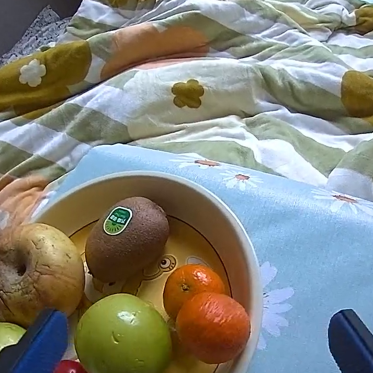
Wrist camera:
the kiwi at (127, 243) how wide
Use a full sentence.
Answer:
The kiwi at (127, 243) measures 4.5 centimeters across.
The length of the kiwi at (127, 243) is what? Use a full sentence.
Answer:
The length of the kiwi at (127, 243) is about 6.6 centimeters.
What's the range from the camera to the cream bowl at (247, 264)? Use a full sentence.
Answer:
The distance between the lens and the cream bowl at (247, 264) is 17.7 centimeters.
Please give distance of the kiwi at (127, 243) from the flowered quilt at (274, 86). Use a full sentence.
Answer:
The distance of the kiwi at (127, 243) from the flowered quilt at (274, 86) is about 48.8 centimeters.
